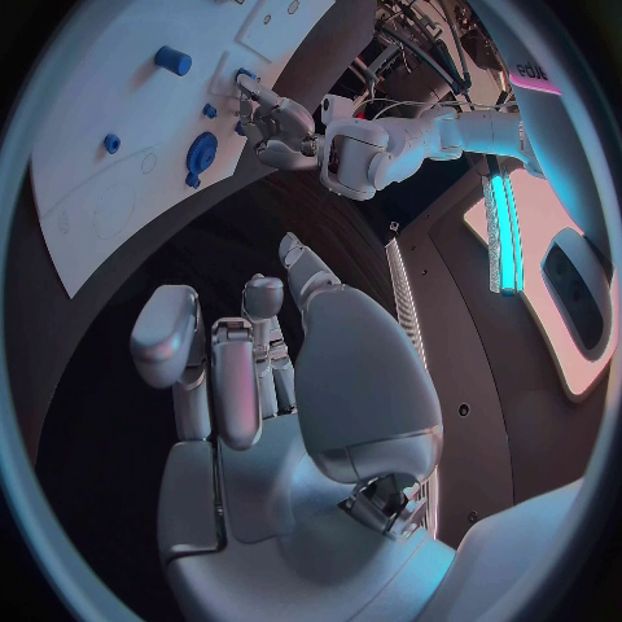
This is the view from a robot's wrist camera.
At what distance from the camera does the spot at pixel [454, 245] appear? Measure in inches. 63.0
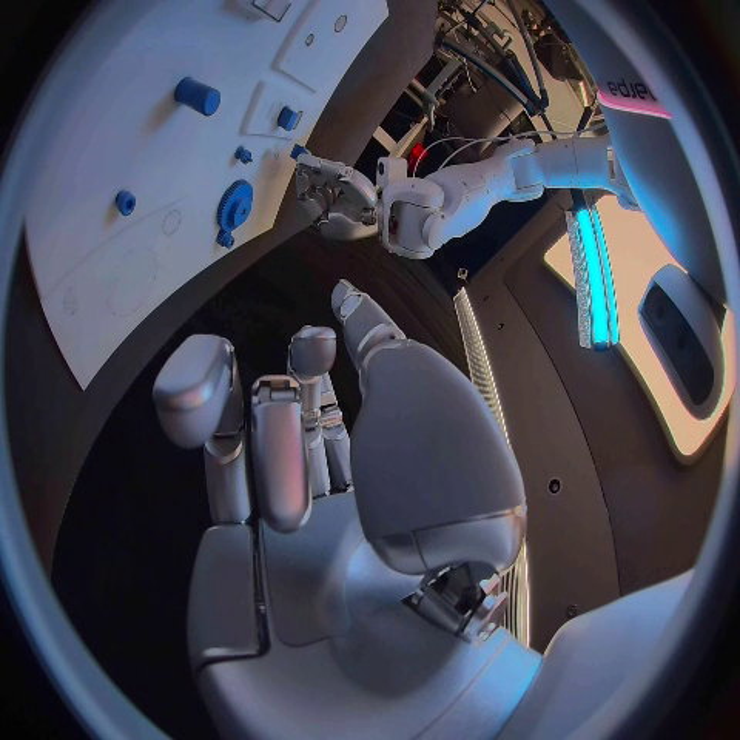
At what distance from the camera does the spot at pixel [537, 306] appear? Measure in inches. 61.1
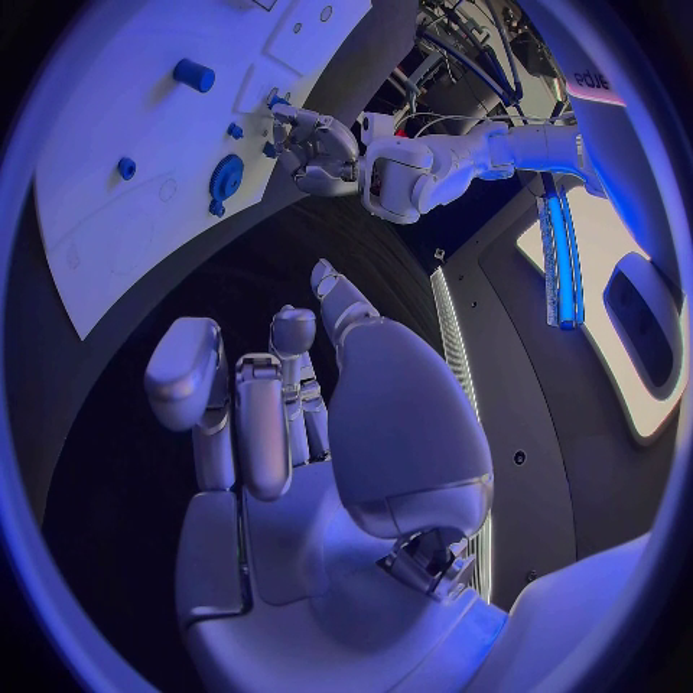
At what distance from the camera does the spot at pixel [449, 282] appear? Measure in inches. 96.2
